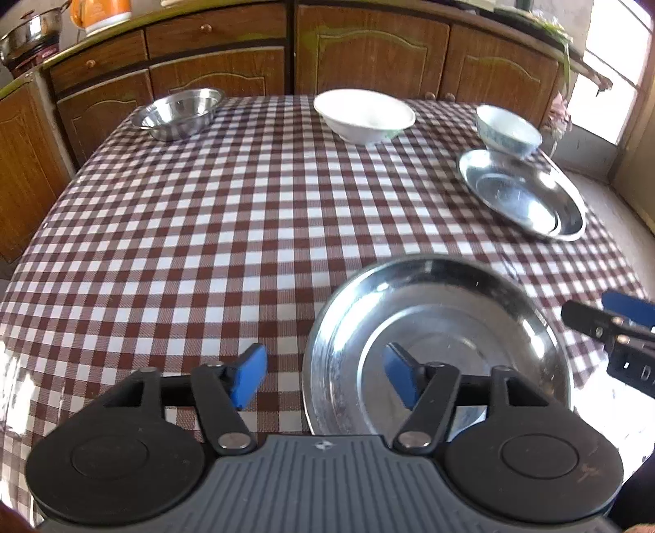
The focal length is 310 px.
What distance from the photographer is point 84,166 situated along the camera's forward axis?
386 millimetres

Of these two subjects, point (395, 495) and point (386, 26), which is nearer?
point (395, 495)

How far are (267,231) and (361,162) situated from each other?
0.177 metres

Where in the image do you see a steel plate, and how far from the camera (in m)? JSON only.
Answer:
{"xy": [442, 328], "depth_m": 0.243}

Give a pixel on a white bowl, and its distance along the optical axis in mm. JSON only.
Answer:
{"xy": [364, 113], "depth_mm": 454}

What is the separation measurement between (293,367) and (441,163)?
0.372 m

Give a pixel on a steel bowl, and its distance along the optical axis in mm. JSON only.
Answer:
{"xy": [180, 109], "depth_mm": 459}

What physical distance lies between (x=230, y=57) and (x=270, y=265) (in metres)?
0.661

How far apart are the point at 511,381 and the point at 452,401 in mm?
24

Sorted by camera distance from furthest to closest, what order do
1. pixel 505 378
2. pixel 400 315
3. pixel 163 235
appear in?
pixel 163 235 > pixel 400 315 > pixel 505 378

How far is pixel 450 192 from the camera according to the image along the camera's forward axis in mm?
371

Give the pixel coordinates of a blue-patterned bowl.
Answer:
(508, 129)

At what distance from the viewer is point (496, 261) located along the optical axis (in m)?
0.291

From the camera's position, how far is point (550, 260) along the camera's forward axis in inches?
11.80

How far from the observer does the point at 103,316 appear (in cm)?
23.4

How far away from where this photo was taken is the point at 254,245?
296 millimetres

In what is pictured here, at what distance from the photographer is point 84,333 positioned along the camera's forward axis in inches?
8.63

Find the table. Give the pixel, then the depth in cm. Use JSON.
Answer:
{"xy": [205, 246], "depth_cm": 29.3}

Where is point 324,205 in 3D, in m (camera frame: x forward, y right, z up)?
(0.337, 0.000, 0.082)

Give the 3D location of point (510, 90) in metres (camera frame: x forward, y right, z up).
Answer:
(0.631, 0.535, 0.539)

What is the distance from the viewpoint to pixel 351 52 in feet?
1.960

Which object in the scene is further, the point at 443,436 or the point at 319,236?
the point at 319,236
